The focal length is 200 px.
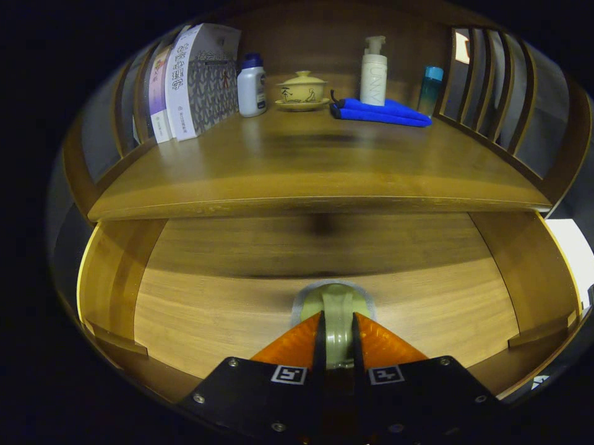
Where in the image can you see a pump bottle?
(373, 71)

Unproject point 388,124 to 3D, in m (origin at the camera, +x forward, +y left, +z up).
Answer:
(0.219, -0.113, 0.152)

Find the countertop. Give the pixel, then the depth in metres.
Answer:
(309, 167), 0.135 metres

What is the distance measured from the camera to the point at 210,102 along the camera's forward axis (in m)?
0.228

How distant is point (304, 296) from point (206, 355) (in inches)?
4.99

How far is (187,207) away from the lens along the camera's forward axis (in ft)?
0.383

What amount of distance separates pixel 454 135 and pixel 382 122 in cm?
13.0

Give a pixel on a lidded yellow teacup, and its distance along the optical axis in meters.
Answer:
[302, 91], 0.236 meters

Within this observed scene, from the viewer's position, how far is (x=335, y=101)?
0.294 m

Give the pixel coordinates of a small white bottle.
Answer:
[251, 86]

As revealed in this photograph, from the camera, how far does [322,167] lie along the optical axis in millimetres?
133

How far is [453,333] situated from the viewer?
0.125 m

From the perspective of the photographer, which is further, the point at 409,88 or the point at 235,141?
the point at 409,88

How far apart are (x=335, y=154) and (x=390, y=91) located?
33.9 centimetres

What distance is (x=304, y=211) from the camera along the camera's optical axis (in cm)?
11.2

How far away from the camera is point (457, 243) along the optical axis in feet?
0.660

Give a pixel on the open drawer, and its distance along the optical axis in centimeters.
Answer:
[197, 321], 16.7 centimeters

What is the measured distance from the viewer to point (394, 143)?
16.6 cm

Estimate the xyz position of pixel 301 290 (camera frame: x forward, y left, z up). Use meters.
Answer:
(0.183, -0.002, -0.073)

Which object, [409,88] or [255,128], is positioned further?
[409,88]

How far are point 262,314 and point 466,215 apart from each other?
1.066 ft

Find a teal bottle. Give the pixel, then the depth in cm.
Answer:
(430, 89), 21.8 cm

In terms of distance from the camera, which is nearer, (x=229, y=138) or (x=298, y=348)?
(x=298, y=348)
